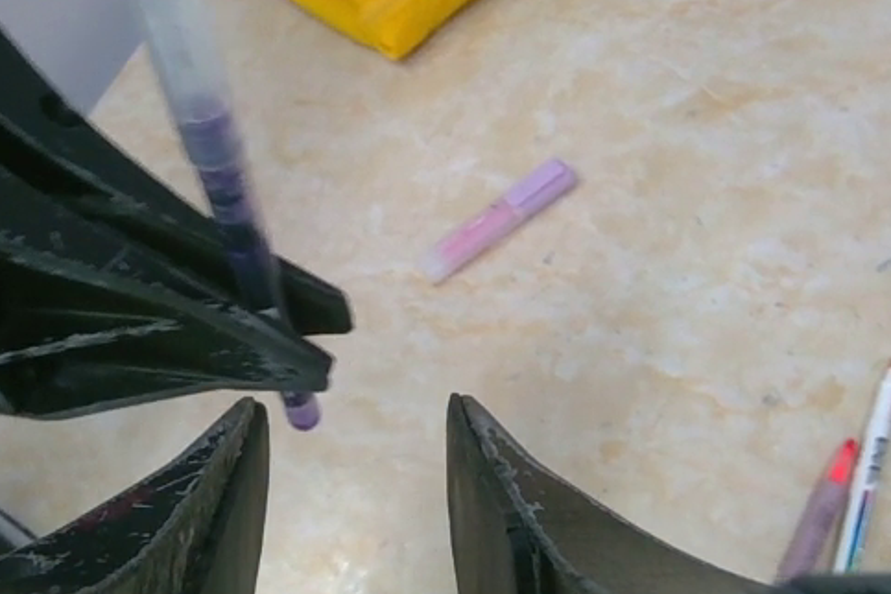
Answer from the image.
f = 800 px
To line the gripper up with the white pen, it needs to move 24 cm right.
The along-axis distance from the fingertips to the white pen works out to 10 cm.
